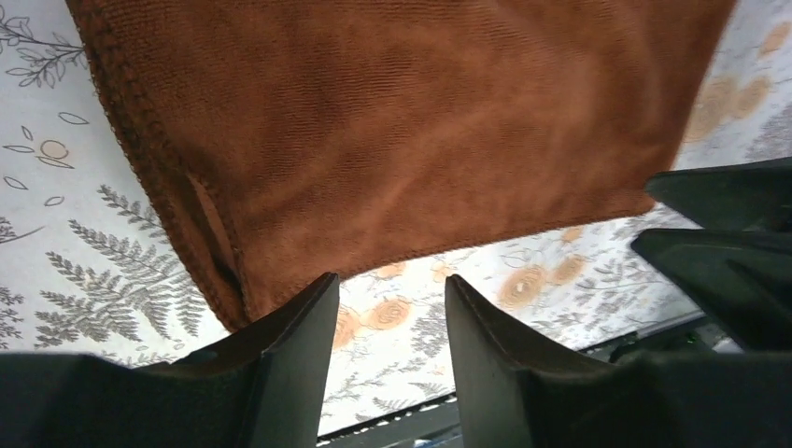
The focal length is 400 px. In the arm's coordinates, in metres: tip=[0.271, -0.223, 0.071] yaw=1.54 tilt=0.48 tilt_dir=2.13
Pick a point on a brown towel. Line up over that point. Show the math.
Brown towel: pixel (356, 134)
Going straight down, the gripper lands at: (349, 211)
Offset right in the picture ≈ 0.006 m
Offset up in the picture ≈ 0.037 m
Picture right, in the arm's axes = (cos(yaw), sin(yaw)) = (cos(1.54), sin(1.54)) = (0.031, 1.000)
Picture up, in the arm's axes = (-sin(yaw), cos(yaw)) = (-1.000, 0.031)
Move = offset right × picture right + offset up × picture up = 0.006 × (0.031, 1.000) + 0.037 × (-1.000, 0.031) = (-0.037, 0.007) m
Target = tip + move = (0.271, -0.223) + (-0.037, 0.007) = (0.234, -0.216) m
Length of the move = √((-0.037)² + 0.007²) = 0.038 m
Lined up already (within 0.02 m)? 0.038 ≥ 0.02, so no
